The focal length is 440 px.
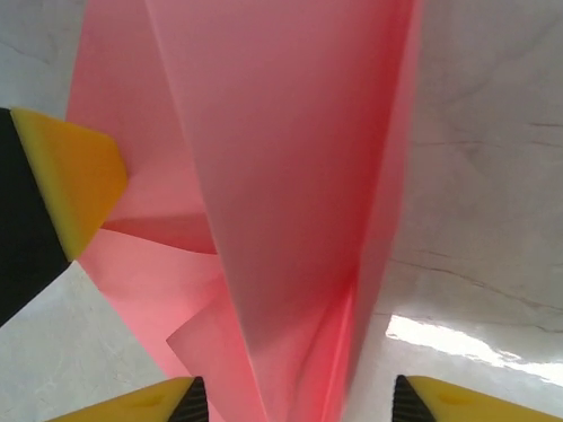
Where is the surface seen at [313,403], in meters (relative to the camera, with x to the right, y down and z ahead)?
(0.010, 0.060, 0.135)

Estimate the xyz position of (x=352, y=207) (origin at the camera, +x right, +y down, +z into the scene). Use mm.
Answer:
(19, -1, 118)

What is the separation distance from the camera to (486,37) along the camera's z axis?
10.6cm

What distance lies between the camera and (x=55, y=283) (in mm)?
185

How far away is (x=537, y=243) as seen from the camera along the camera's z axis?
0.108 m

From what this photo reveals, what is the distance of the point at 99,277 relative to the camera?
0.520 feet

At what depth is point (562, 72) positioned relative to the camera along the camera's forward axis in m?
0.100

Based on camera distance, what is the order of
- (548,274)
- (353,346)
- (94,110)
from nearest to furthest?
(548,274) → (353,346) → (94,110)

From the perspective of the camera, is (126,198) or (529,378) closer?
(529,378)

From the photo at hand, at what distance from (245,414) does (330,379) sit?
0.032 m

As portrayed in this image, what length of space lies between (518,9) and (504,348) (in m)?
0.084

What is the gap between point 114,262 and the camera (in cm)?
15.4

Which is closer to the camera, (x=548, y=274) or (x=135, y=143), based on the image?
(x=548, y=274)

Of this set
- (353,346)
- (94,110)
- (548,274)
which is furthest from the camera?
(94,110)

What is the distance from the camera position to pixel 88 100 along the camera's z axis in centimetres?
15.5

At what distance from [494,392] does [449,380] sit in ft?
0.039

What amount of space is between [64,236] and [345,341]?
83mm

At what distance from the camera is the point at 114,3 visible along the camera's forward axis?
0.484ft

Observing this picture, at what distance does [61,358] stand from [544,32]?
21.0cm

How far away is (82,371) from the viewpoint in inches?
7.40

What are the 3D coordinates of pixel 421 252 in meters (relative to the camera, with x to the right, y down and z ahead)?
(0.038, 0.011, 0.120)

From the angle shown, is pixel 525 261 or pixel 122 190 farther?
pixel 122 190

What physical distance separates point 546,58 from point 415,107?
3.1cm
